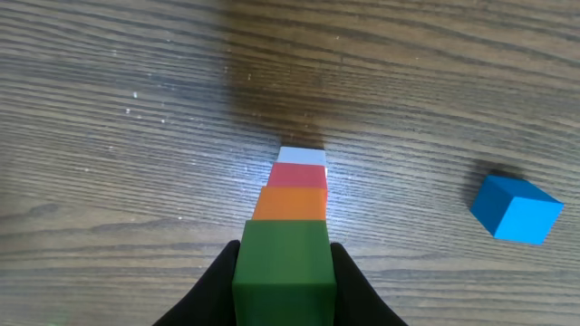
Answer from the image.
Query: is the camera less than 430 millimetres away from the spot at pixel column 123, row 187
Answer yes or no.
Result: yes
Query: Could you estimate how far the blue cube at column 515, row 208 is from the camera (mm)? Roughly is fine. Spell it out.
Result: one hundred fifty-one millimetres
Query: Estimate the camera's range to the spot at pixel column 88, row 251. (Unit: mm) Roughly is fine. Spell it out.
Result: two hundred eleven millimetres
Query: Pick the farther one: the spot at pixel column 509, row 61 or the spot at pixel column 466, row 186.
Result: the spot at pixel column 466, row 186
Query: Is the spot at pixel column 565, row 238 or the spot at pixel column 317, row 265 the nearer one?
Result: the spot at pixel column 317, row 265
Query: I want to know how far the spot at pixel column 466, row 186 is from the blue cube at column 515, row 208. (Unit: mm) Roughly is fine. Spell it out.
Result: twenty-nine millimetres
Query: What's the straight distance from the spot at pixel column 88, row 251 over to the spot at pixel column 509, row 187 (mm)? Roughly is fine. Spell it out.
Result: two hundred seventy-three millimetres
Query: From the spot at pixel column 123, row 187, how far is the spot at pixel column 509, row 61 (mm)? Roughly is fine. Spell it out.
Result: two hundred thirty-one millimetres
